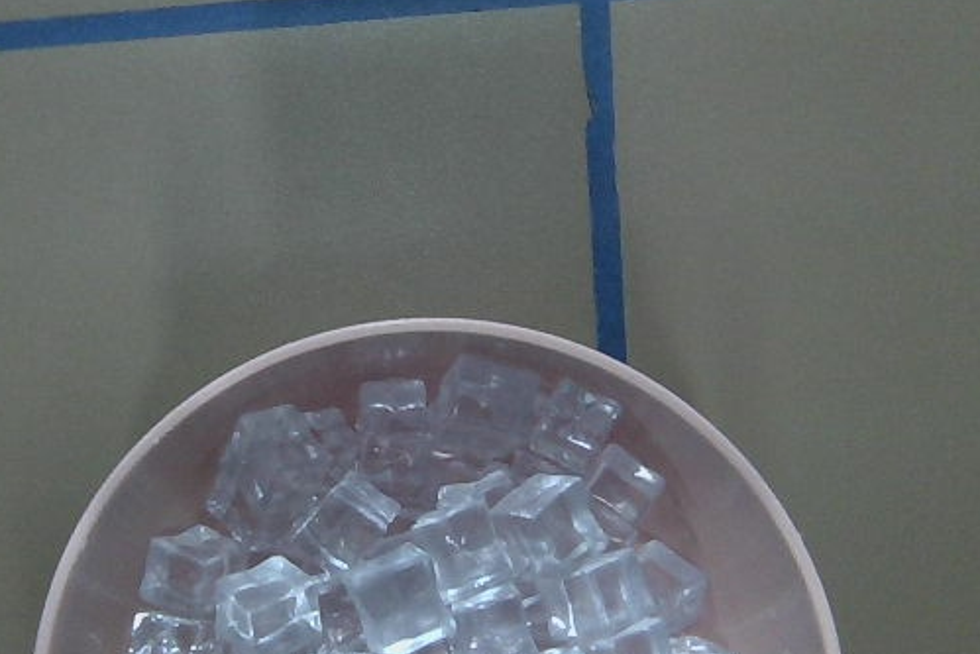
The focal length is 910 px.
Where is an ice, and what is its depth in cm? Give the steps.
Location: (189, 562)
Endpoints: (168, 609), (209, 529)
Size in the image = √((209 - 168)² + (609 - 529)²) = 90 px
Real size ≈ 2.6 cm
Depth = focal length · real size / size in the image = 910 · 2.6 / 90 = 26.3 cm
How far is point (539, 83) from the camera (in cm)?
31.4
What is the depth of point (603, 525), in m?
0.26
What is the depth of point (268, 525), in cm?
26.9
